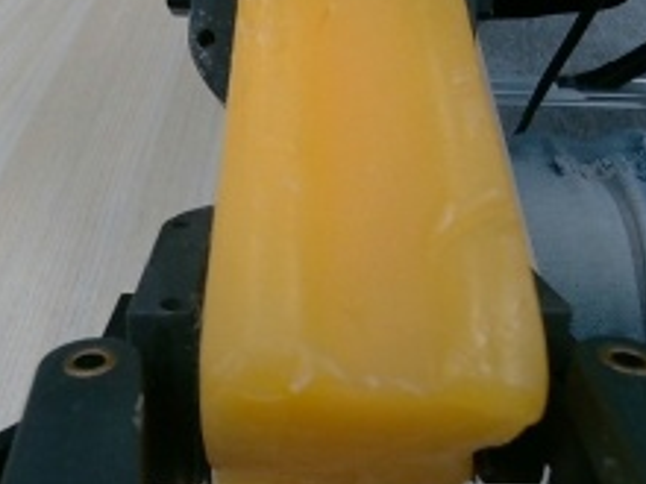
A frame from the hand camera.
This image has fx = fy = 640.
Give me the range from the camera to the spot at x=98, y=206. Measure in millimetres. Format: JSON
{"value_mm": 219}

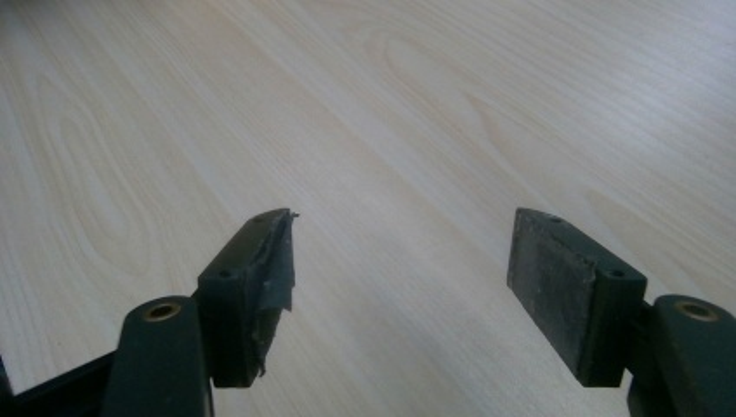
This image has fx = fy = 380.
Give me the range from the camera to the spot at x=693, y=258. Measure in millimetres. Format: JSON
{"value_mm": 169}

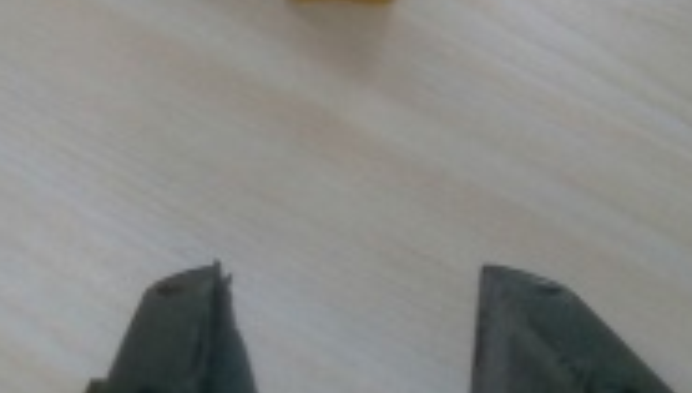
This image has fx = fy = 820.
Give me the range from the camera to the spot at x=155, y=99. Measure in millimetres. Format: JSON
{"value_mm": 188}

